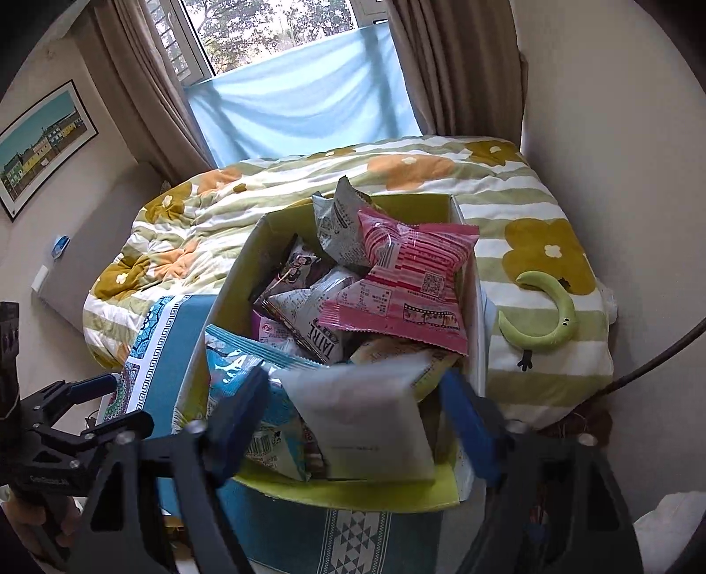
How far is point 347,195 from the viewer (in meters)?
0.230

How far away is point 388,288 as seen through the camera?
183 mm

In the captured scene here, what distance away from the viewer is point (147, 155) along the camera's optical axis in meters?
1.153

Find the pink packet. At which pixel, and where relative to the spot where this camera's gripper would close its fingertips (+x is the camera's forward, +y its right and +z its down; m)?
(397, 282), offset (0.053, 0.028, -0.048)

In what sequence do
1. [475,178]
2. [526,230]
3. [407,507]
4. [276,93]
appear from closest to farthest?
[407,507]
[526,230]
[475,178]
[276,93]

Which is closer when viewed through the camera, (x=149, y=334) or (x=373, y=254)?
(x=373, y=254)

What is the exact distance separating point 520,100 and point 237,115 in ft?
4.950

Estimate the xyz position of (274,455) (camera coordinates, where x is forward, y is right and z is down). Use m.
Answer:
(0.162, -0.056, 0.109)

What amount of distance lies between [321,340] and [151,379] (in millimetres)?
407

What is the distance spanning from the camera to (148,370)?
1.334 feet

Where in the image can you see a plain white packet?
(362, 415)

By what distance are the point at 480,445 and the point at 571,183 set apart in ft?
3.400

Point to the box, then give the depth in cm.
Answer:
(230, 287), 27.0 cm

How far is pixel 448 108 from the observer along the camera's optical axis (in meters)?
0.969

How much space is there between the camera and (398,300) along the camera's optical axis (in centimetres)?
18.2

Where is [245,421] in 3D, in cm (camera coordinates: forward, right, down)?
(8.2, -3.8, 4.2)

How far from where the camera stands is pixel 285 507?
23.2 cm

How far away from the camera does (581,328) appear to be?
41.0 cm

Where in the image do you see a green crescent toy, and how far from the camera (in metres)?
[557, 335], 0.409 metres

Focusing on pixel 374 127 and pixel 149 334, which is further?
pixel 374 127

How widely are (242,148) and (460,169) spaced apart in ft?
4.300
